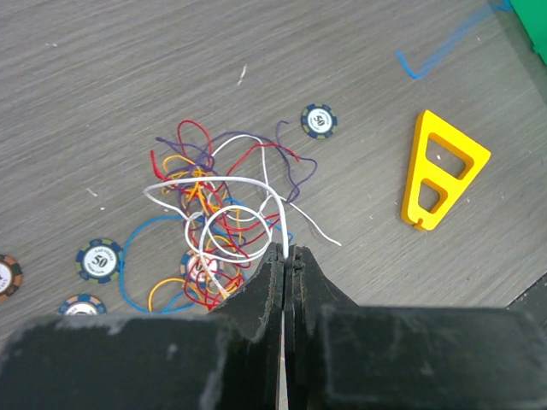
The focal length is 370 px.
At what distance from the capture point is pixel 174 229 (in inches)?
14.07

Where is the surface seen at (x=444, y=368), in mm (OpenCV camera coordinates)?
(14, 14, 30)

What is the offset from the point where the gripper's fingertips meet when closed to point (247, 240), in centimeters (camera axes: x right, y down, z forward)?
(-3.2, 1.6, 21.9)

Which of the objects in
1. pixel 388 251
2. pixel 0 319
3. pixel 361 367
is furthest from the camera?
pixel 388 251

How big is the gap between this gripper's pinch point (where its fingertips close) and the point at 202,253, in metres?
0.22

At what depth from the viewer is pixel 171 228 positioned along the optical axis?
35.7cm

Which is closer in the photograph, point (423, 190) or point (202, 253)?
point (202, 253)

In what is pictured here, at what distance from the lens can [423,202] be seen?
0.41m

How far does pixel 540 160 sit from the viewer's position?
447 mm

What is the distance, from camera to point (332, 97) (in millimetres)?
405

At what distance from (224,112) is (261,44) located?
88mm

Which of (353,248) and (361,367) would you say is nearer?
(361,367)

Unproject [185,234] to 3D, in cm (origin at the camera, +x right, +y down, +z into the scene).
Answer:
(-8.2, 2.8, 35.6)

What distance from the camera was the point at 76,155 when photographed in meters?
0.35

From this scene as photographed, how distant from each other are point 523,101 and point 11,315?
0.60 metres

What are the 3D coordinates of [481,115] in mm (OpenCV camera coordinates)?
(258, -111, 439)

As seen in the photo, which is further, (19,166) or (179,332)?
(19,166)

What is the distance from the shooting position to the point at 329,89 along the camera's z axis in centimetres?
40.6

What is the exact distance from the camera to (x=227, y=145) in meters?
0.38

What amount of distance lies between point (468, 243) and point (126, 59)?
0.42 meters

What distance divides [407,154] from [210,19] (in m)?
0.26

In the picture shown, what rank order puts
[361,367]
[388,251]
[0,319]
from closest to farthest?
[361,367]
[0,319]
[388,251]

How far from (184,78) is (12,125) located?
6.23 inches

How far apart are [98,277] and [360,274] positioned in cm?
25.2

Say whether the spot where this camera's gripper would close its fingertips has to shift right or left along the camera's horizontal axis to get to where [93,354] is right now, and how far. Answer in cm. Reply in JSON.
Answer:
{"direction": "left", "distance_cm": 2.2}

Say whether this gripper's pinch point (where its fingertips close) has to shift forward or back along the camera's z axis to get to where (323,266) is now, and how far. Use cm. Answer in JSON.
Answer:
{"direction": "forward", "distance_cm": 22.9}

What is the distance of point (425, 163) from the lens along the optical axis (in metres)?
0.40
